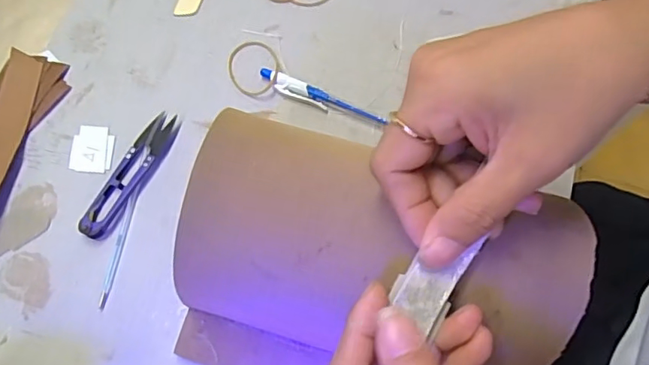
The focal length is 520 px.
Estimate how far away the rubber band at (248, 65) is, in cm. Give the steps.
Edges: (254, 40), (254, 99)
Real size ≈ 4.5 cm
Size in pixels = 99 - 40 = 59 px
Distance = focal length * real size / size in pixels = 520 * 4.5 / 59 = 39.7 cm
